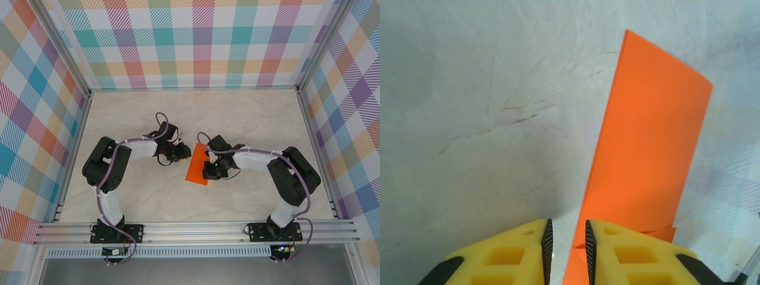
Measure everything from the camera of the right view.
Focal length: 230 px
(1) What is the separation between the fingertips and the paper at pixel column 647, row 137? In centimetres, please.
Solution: Approximately 6.6 cm.
